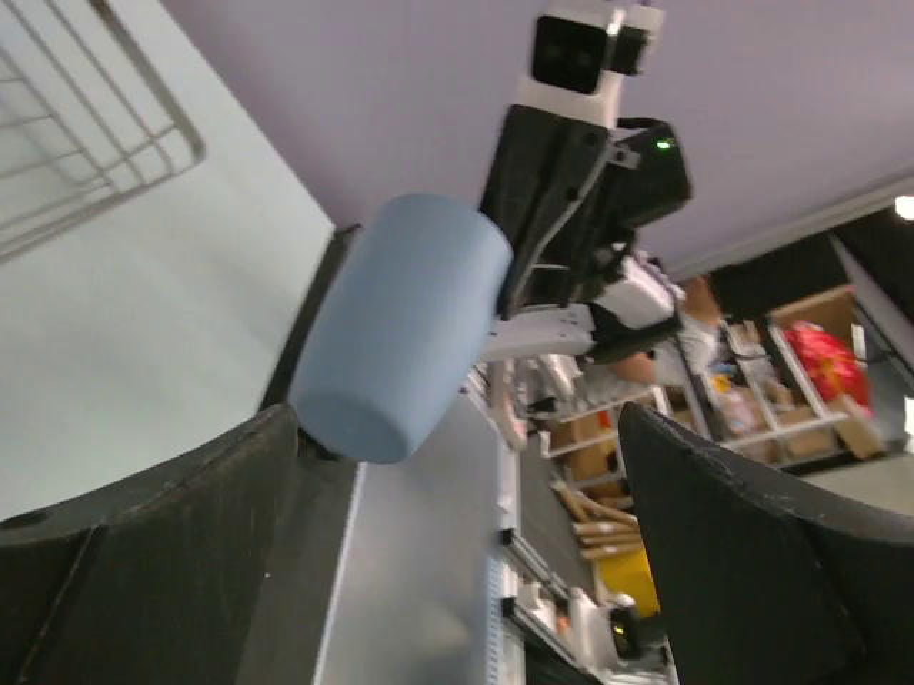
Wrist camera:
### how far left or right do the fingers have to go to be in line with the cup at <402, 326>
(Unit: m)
0.021 to the left

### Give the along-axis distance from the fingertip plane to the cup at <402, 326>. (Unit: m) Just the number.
0.062

